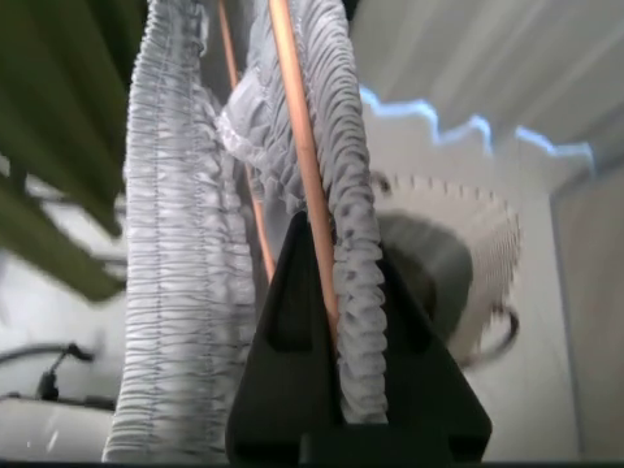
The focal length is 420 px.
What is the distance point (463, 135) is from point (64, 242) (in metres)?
1.33

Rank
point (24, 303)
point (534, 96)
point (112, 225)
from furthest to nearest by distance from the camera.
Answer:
point (534, 96) > point (24, 303) > point (112, 225)

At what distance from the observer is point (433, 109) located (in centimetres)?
143.6

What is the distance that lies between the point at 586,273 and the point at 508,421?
0.53 meters

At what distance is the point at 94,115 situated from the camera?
0.54 meters

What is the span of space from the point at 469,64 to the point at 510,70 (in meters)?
0.12

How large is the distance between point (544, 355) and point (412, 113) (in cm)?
88.0

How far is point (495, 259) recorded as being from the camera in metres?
0.88

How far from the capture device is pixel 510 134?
4.862 ft

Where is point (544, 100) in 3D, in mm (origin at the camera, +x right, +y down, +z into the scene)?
(707, -407, 1298)

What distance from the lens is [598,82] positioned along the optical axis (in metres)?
1.21

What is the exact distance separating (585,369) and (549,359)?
3.87 inches

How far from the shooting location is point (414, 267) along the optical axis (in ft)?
3.71

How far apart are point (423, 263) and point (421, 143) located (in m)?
0.51

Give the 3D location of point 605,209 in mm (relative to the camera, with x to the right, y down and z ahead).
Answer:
(904, -74, 1318)

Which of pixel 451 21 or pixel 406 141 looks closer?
pixel 451 21

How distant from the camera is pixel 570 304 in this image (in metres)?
1.35

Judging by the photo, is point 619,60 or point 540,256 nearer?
point 619,60

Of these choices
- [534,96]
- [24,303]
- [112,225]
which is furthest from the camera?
[534,96]

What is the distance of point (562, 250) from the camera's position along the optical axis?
1.43 meters

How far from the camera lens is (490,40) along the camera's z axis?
111.3cm

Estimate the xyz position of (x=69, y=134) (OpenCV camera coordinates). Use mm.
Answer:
(-302, -124, 504)
